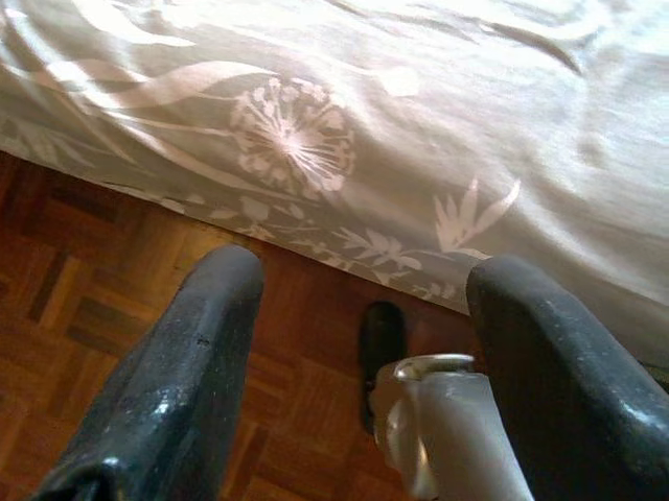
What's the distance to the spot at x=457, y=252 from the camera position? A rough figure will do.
About 255 mm.
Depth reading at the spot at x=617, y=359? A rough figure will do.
Looks like 62 mm.
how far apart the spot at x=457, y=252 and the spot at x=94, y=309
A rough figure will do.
Just about 666 mm.
